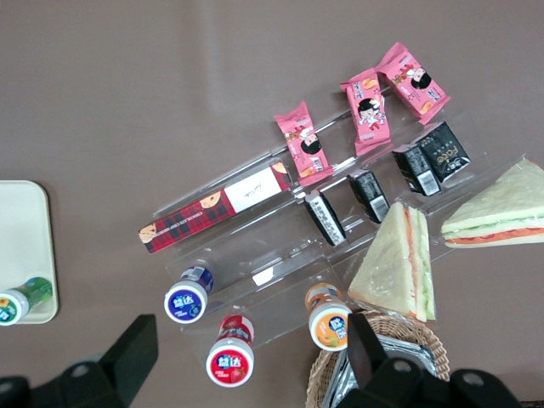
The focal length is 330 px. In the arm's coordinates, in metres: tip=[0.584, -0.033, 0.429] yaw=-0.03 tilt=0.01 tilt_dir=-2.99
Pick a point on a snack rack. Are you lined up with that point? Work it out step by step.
Snack rack: pixel (267, 254)
Going straight down, the gripper lands at: (273, 203)
Error right in the image ≈ -0.013 m
Error up in the image ≈ -0.091 m
Image right, in the arm's axes = (cos(yaw), sin(yaw)) = (cos(-0.03), sin(-0.03)) = (1.000, -0.030)
Image up, in the arm's axes = (-sin(yaw), cos(yaw)) = (0.030, 1.000)
Move = error right * image right + error up * image up = -0.013 * (1.000, -0.030) + (-0.091) * (0.030, 1.000) = (-0.016, -0.091) m
Goal = tip + move = (0.584, -0.033) + (-0.016, -0.091) = (0.568, -0.124) m
Length of the move = sqrt((-0.016)^2 + (-0.091)^2) = 0.092 m
Lined up (within 0.02 m)? 0.092 >= 0.02, so no
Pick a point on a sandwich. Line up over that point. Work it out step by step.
Sandwich: pixel (393, 278)
Going straight down, the gripper lands at: (273, 203)
Error right in the image ≈ 0.142 m
Error up in the image ≈ -0.063 m
Image right, in the arm's axes = (cos(yaw), sin(yaw)) = (cos(-0.03), sin(-0.03)) = (1.000, -0.030)
Image up, in the arm's axes = (-sin(yaw), cos(yaw)) = (0.030, 1.000)
Move = error right * image right + error up * image up = 0.142 * (1.000, -0.030) + (-0.063) * (0.030, 1.000) = (0.140, -0.067) m
Goal = tip + move = (0.584, -0.033) + (0.140, -0.067) = (0.724, -0.100) m
Length of the move = sqrt(0.140^2 + (-0.067)^2) = 0.155 m
Lined up before the move (within 0.02 m)? 0.155 >= 0.02, so no
